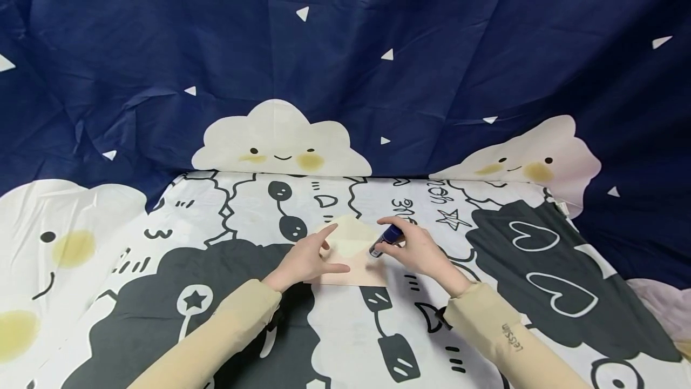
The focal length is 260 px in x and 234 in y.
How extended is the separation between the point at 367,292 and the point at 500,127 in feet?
1.570

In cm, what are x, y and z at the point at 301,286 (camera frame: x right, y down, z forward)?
(-7.3, 19.7, 49.4)

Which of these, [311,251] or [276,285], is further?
[311,251]

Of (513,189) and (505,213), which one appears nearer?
(505,213)

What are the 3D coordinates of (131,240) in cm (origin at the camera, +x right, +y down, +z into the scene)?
(-45.8, 11.3, 56.8)

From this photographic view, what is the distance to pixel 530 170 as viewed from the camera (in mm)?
725

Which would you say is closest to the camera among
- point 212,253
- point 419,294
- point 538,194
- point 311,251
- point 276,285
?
point 276,285

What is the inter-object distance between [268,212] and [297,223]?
0.081 m

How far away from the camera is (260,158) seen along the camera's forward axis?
2.248ft

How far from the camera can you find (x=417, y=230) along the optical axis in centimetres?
38.7

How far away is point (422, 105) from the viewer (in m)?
0.561

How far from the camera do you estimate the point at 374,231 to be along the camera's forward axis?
1.953 feet

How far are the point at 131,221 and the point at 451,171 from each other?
32.96 inches

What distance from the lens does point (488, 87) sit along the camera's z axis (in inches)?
20.30

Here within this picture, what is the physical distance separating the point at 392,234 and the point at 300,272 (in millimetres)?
160

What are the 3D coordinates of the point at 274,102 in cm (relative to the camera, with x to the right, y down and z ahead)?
(-13.6, -21.3, 54.3)

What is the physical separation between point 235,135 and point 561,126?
78.0 centimetres

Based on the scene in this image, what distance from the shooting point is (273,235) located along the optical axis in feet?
1.913

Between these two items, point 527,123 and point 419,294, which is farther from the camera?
point 527,123

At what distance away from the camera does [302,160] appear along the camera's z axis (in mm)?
693

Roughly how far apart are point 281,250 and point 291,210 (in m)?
0.123

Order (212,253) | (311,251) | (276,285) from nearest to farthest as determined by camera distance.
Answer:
(276,285)
(311,251)
(212,253)

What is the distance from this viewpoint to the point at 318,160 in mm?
694
